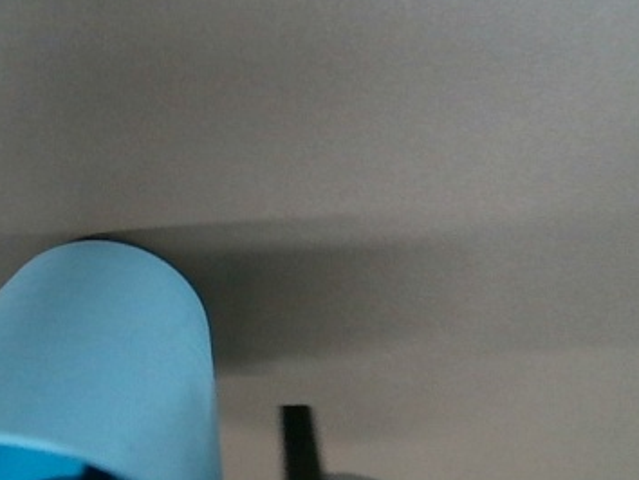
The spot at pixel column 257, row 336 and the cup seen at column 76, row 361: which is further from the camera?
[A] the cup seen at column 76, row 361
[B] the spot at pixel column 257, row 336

B

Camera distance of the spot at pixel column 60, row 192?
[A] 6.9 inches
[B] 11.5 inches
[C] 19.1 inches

A

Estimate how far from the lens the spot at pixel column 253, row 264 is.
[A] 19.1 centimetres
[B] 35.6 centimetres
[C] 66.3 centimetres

A

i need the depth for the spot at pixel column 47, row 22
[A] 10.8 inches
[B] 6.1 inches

B

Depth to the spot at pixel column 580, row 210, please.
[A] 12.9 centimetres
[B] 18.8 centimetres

B

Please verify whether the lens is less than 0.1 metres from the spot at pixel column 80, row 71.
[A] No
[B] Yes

A

